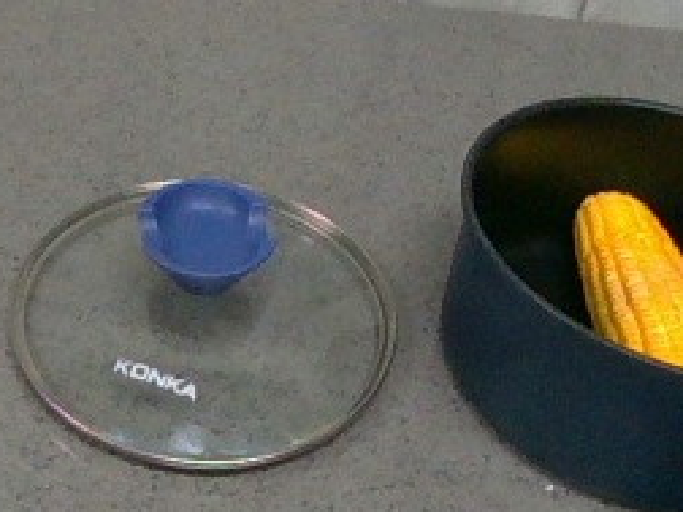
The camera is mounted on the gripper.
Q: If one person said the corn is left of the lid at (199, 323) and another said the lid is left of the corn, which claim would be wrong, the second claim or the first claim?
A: The first claim.
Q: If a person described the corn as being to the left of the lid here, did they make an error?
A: Yes.
